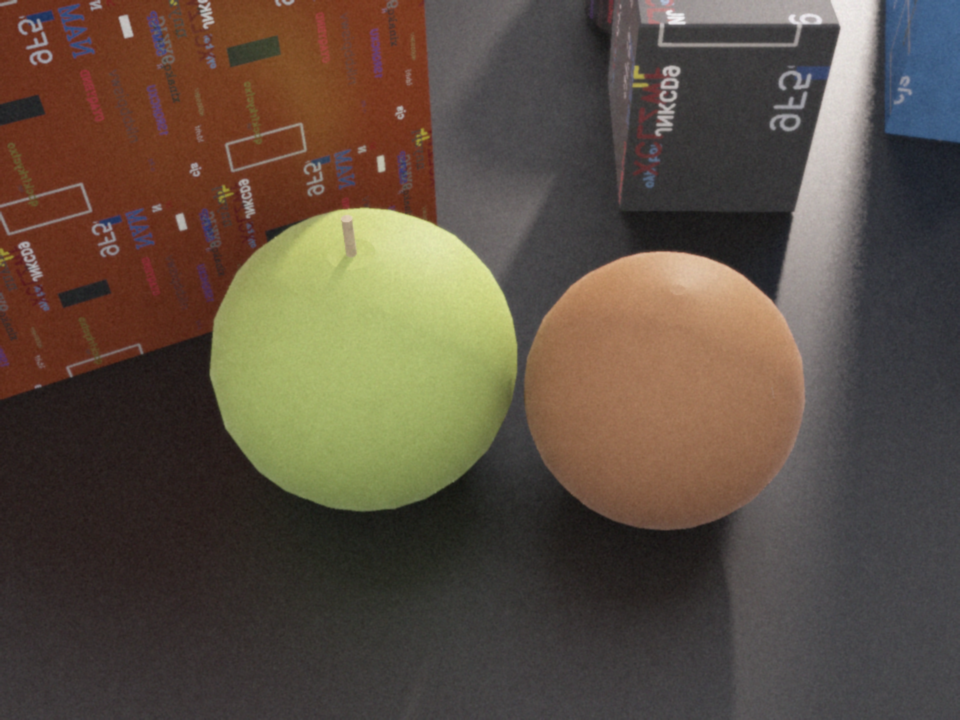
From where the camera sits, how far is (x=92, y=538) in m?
0.273

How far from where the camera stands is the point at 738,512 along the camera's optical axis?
276 mm

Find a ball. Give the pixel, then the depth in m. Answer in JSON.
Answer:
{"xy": [664, 390], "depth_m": 0.227}

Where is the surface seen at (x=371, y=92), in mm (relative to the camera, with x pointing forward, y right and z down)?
(290, -29, -72)

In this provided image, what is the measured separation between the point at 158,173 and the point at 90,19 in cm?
4.5

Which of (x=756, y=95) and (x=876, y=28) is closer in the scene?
(x=756, y=95)

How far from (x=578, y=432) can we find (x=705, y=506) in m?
0.033

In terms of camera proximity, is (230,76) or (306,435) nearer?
(306,435)

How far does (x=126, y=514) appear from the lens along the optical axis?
27.8 cm

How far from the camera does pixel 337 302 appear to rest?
0.233 metres

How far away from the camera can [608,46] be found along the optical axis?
1.411 ft

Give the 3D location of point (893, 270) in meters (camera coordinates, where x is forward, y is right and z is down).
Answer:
(0.337, 0.130, -0.028)

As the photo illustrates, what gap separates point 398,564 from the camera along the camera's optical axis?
26.7 cm

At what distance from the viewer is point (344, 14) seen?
0.890ft

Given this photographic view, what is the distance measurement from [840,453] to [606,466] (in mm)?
87

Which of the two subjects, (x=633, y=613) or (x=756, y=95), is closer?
(x=633, y=613)

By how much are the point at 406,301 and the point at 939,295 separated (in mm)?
183

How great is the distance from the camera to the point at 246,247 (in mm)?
307
